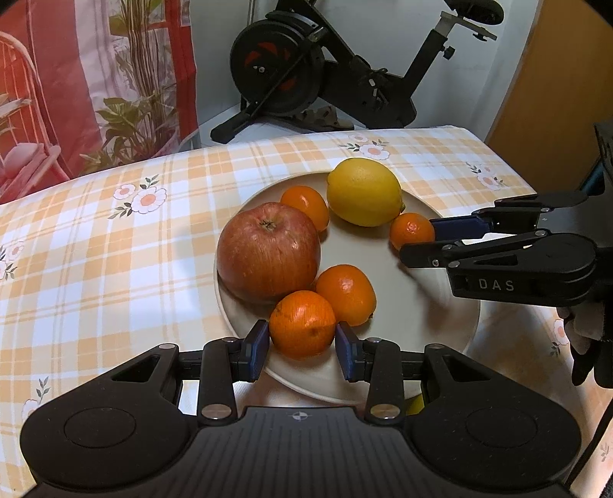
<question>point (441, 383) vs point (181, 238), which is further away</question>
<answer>Point (181, 238)</answer>
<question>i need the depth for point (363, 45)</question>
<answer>100.8 centimetres</answer>
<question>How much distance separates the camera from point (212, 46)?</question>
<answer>100.0 centimetres</answer>
